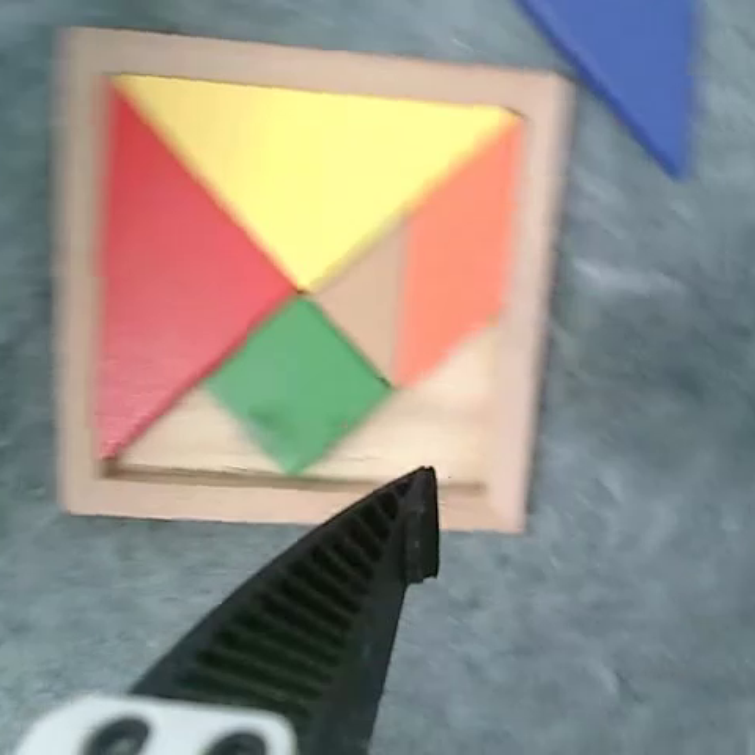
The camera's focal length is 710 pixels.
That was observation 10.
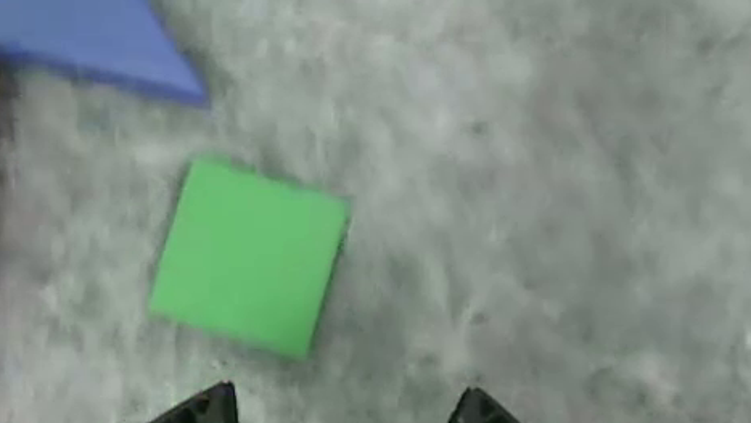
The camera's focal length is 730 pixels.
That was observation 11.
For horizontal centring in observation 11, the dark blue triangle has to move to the right.
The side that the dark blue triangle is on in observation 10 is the right.
